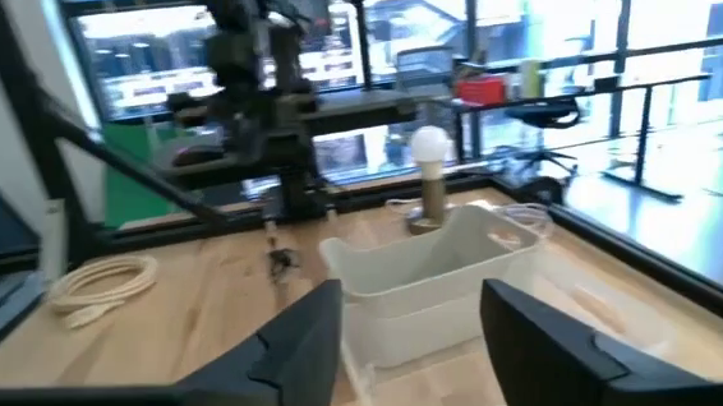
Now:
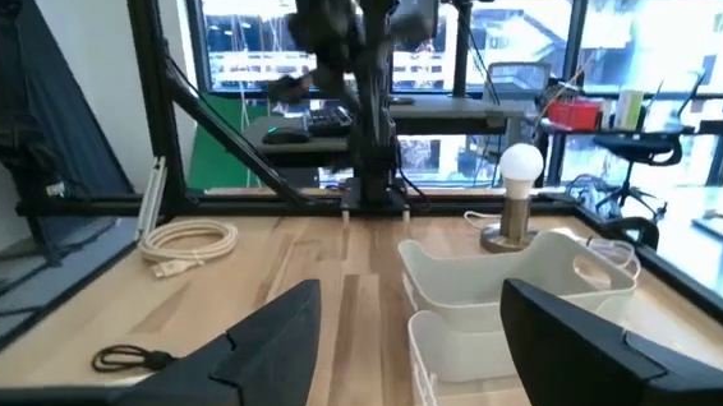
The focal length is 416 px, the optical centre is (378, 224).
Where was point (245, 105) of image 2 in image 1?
[155, 129]
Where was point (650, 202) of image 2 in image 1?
[565, 162]
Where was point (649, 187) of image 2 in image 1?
[561, 148]
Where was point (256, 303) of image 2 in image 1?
[185, 332]
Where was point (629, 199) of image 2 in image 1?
[544, 163]
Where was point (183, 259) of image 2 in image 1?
[99, 303]
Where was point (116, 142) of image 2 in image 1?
[12, 191]
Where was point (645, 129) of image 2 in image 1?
[546, 95]
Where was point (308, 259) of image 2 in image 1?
[236, 277]
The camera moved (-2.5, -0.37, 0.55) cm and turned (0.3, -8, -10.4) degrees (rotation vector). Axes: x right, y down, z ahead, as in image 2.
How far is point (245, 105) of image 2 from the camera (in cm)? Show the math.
Match in image 1: (155, 129)
Lens distortion: small
Corrected for the turn = (155, 129) rotated by (-0.3, 8, 10.4) degrees = (244, 105)
Parallax in x = 244 - 245 = -1 px, too small to triangulate
Depth by eye ≈ 348.7 cm
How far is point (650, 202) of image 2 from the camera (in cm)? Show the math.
Match in image 1: (565, 162)
Lens distortion: small
Corrected for the turn = (565, 162) rotated by (-0.3, 8, 10.4) degrees = (648, 202)
Parallax in x = 648 - 650 = -2 px, too small to triangulate
Depth by eye ≈ 339.6 cm
